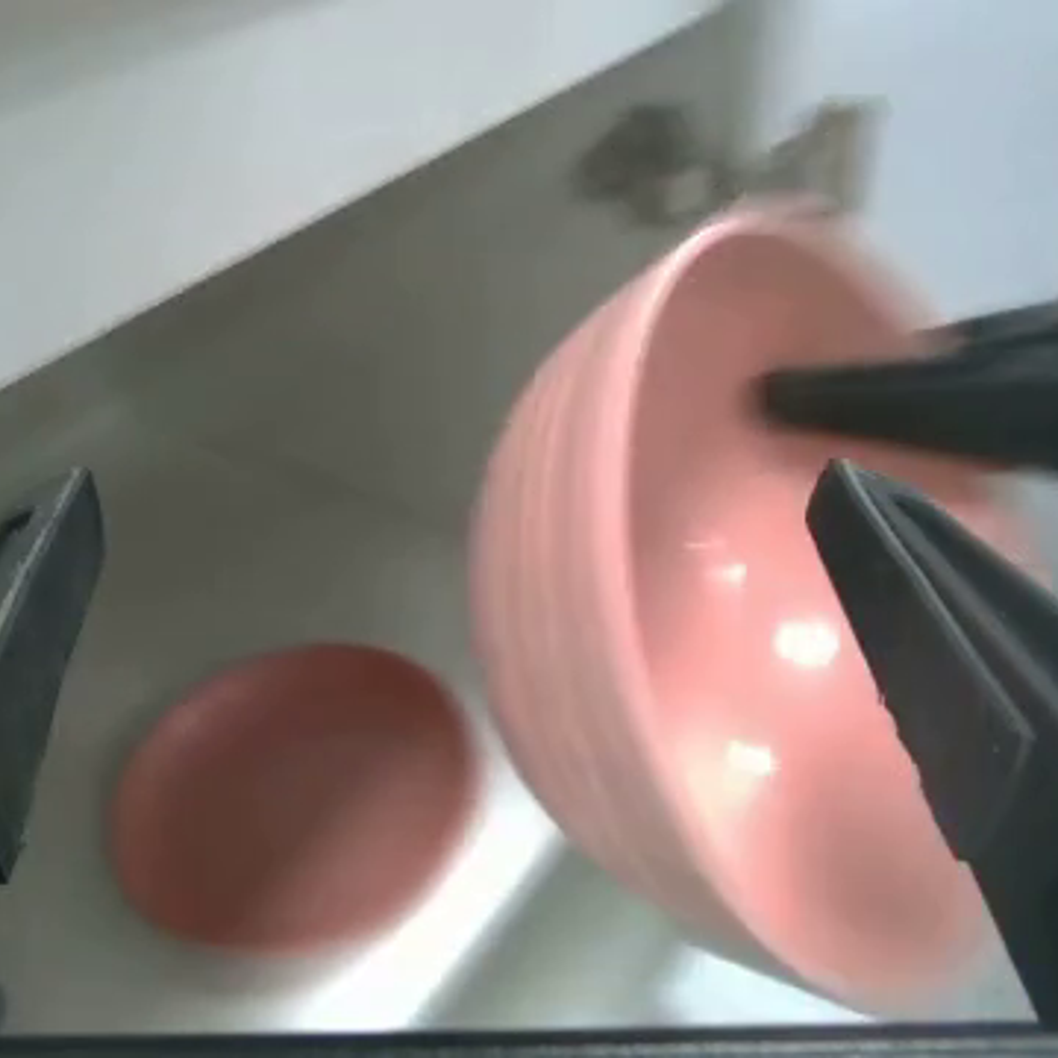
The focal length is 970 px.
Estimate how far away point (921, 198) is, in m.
0.330
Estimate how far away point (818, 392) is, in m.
0.196
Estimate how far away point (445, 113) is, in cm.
21.6
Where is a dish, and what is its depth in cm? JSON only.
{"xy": [292, 794], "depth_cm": 44.4}
